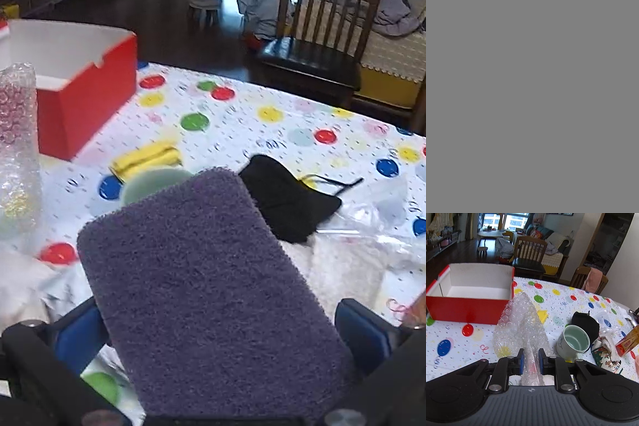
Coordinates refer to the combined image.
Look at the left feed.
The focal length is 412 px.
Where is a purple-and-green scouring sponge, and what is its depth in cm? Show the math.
Location: (202, 295)
Edges: (121, 360), (298, 270)
Size in pixels = √((298 − 121)² + (360 − 270)²) = 199 px
Real size ≈ 6.1 cm
Depth = focal length × real size ÷ size in pixels = 412 × 6.1 ÷ 199 = 12.6 cm
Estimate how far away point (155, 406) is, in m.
0.105
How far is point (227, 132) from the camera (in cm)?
59.1
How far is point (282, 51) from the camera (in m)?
1.633
